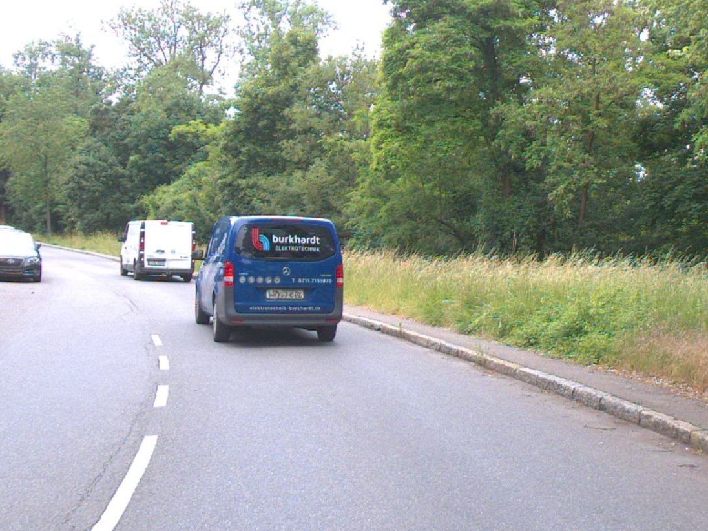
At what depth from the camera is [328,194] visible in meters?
43.2

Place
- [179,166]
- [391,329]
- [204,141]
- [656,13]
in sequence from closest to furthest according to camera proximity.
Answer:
[656,13]
[391,329]
[204,141]
[179,166]

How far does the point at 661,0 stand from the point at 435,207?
25.7 metres

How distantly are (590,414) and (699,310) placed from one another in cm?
448

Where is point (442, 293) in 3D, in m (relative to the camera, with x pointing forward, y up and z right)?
(19.97, -0.51, 1.71)

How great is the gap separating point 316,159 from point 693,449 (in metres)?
37.9

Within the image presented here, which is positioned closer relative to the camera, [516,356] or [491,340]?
[516,356]

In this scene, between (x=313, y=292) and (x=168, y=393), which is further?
(x=313, y=292)

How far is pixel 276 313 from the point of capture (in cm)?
1501

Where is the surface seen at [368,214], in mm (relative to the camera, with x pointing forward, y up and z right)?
(36869, 1712, 508)

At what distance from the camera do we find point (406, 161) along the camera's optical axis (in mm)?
30490

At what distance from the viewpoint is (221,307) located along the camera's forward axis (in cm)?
1595

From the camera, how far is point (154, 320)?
67.6ft

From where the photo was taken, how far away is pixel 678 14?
12.3 meters

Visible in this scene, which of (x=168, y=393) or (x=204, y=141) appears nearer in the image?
(x=168, y=393)

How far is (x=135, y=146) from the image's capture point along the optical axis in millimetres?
77872

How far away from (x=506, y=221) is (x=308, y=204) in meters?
14.1

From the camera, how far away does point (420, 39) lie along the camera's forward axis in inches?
1178

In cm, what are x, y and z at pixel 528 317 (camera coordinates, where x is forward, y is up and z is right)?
(1564, -75, 264)

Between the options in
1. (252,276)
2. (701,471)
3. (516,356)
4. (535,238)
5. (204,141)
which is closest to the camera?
(701,471)

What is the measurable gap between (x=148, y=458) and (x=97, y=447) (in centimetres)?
62

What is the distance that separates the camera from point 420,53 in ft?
96.4

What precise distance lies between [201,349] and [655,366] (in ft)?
21.7
